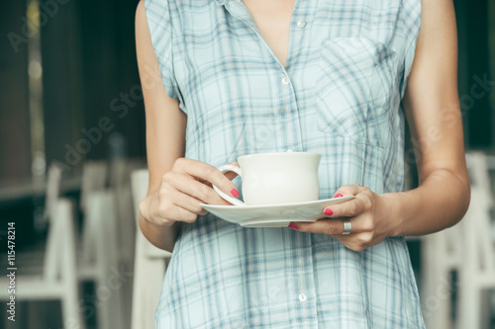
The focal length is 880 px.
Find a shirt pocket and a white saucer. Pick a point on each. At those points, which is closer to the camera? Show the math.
Shirt pocket: pixel (356, 89), depth ≈ 102.8 cm
White saucer: pixel (273, 211), depth ≈ 84.9 cm
Compare the depths: 84.9 < 102.8
Answer: white saucer
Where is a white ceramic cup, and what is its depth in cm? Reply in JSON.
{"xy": [275, 178], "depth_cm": 92.7}
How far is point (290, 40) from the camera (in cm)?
104.0
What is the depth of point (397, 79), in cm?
105.9
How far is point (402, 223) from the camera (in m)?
0.979
